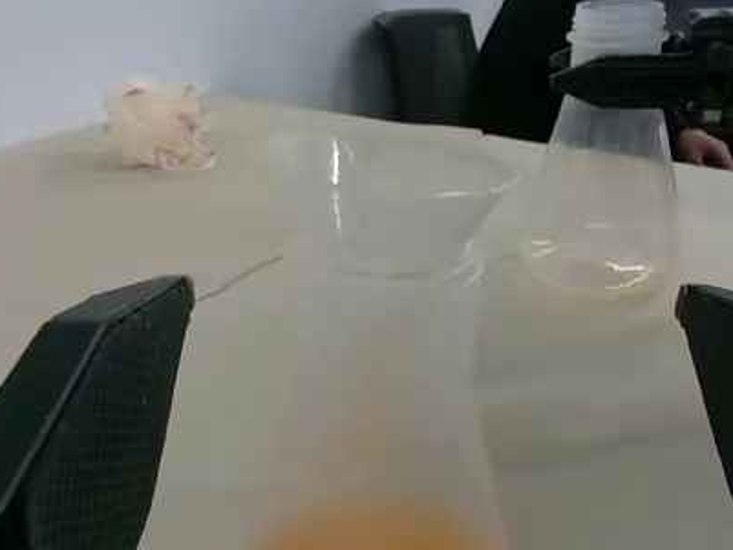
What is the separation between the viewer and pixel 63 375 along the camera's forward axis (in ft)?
0.221

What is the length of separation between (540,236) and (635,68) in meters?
0.125

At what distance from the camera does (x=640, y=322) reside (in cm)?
38.5

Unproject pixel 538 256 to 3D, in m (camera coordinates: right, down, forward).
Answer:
(0.106, -0.011, 0.441)

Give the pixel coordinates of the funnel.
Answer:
(390, 198)

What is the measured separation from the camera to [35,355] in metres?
0.071

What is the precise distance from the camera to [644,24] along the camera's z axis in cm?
35.7

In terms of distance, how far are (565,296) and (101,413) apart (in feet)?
1.216

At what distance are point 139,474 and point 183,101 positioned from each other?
62.7 centimetres

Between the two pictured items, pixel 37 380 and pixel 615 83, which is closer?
pixel 37 380

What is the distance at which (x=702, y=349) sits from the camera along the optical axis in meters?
0.096

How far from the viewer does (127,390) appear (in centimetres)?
7.5

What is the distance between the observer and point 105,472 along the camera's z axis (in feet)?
0.228

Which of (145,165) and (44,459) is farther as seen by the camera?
(145,165)

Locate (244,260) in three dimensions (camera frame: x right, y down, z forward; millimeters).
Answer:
(-78, -9, 458)

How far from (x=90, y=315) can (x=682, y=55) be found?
34.7cm

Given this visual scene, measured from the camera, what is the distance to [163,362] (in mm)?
87
